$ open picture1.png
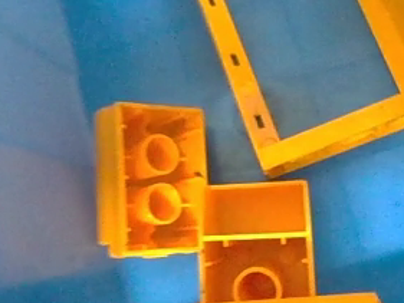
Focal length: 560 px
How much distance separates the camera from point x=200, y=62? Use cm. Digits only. 21.1
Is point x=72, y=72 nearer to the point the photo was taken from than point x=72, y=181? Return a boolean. False
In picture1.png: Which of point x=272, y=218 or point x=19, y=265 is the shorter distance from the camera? point x=19, y=265
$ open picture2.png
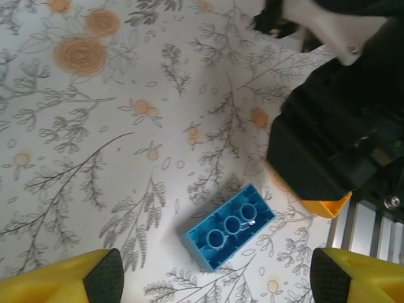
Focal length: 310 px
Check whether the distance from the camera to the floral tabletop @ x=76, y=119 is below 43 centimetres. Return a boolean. True
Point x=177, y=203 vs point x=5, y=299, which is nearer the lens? point x=5, y=299
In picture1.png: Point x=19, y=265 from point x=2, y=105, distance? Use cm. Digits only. 4.4
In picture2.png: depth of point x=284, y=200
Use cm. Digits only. 26.0
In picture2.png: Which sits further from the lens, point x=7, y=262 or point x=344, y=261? point x=7, y=262
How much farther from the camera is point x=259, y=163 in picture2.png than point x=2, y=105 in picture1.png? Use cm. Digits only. 11.6
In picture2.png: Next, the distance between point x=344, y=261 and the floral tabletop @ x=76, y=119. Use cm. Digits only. 21.0
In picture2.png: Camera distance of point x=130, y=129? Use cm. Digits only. 24.3
